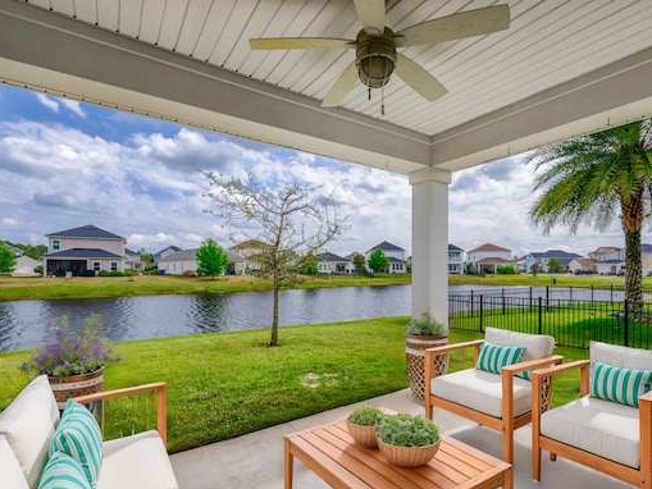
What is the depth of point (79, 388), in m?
2.515
